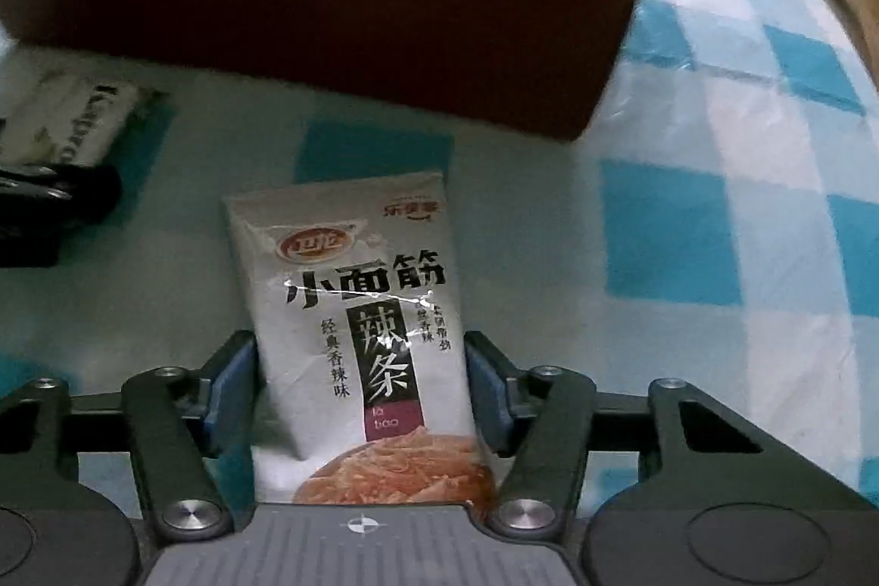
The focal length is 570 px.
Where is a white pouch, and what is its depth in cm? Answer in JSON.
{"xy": [365, 417], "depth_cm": 12.0}
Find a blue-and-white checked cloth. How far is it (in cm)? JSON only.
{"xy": [727, 232], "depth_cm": 17.8}
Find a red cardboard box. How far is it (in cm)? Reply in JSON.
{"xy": [424, 24], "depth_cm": 17.5}
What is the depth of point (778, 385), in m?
0.15
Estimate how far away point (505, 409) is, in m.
0.10
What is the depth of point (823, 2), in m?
0.25
